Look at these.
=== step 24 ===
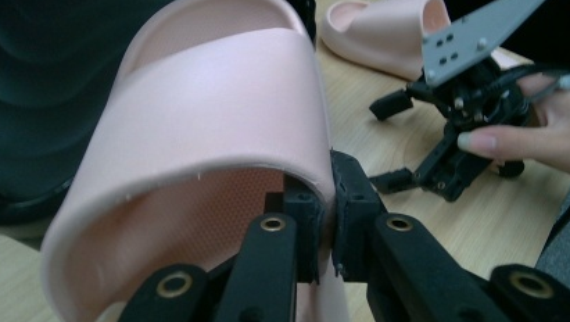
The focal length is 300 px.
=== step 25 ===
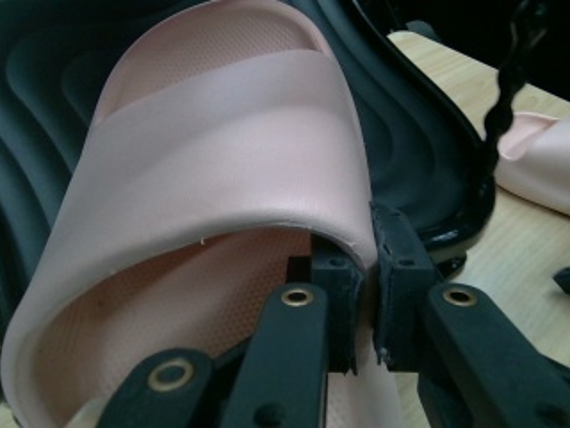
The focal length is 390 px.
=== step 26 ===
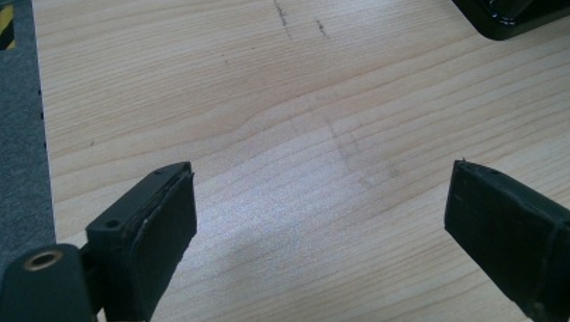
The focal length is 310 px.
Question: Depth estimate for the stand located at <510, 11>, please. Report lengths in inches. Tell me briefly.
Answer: The depth is 6.9 inches.

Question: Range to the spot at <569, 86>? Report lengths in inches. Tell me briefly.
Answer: Roughly 6.8 inches from the viewpoint.

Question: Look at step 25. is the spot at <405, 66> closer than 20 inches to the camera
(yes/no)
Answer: yes

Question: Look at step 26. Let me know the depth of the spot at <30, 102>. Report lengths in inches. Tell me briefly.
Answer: Approximately 33.2 inches.

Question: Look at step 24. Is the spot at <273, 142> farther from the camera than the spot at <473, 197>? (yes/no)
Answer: no

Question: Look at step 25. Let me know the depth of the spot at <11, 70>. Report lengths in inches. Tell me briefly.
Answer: Close to 8.6 inches.

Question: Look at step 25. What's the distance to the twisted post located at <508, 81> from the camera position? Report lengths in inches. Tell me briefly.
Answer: 8.0 inches.

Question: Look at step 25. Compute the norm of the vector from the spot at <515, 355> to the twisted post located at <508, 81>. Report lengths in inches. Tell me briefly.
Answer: Approximately 7.7 inches.

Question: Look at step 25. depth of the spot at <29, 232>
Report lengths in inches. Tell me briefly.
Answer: Looks like 8.0 inches.

